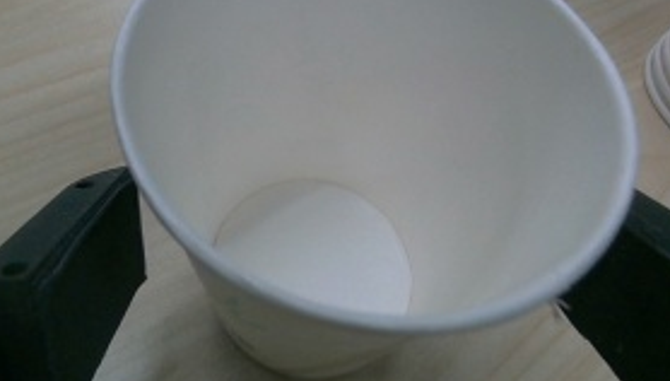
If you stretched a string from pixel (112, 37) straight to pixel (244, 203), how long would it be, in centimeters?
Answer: About 9.1cm, straight-line.
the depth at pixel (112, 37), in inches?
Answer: It's about 6.8in away.
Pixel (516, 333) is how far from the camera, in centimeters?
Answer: Maybe 14.5cm.
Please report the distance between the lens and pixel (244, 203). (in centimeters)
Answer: It's about 12.7cm away.
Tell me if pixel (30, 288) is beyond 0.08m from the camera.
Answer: Nope
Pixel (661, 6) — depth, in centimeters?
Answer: Maybe 23.0cm.
